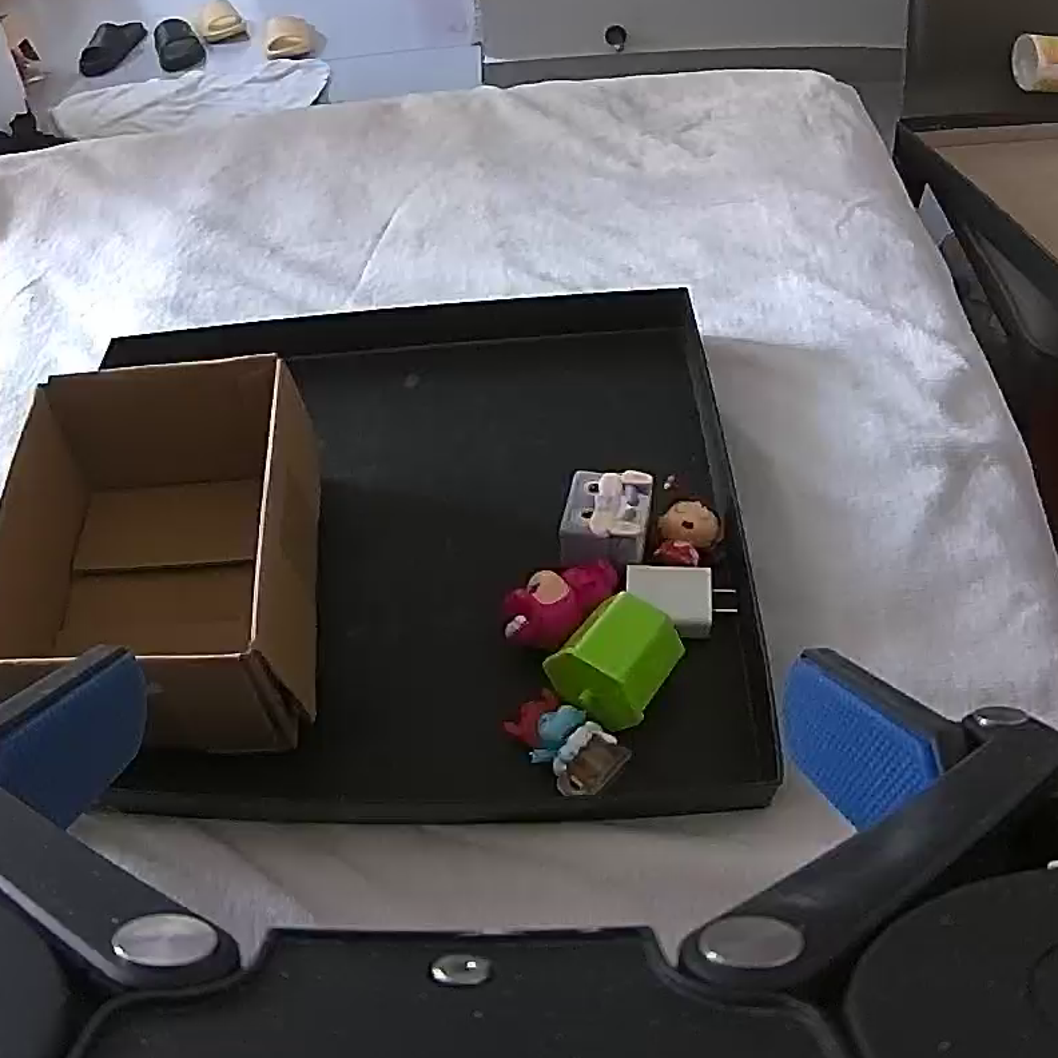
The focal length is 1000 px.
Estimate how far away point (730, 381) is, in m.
0.626
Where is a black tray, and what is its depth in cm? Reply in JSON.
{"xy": [512, 389], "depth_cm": 63.8}
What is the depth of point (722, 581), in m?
0.519
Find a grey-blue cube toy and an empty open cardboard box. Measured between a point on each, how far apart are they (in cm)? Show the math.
Grey-blue cube toy: at (603, 520), depth ≈ 51.4 cm
Empty open cardboard box: at (154, 548), depth ≈ 56.1 cm
Difference across the image ≈ 25.4 cm
Depth difference = 56.1 - 51.4 = 4.7 cm
Total distance = √(difference across the image² + depth difference²) = √(25.4² + 4.7²) = 25.8 cm
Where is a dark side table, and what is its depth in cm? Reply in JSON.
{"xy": [1047, 230], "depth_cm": 66.9}
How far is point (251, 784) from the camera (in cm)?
46.1
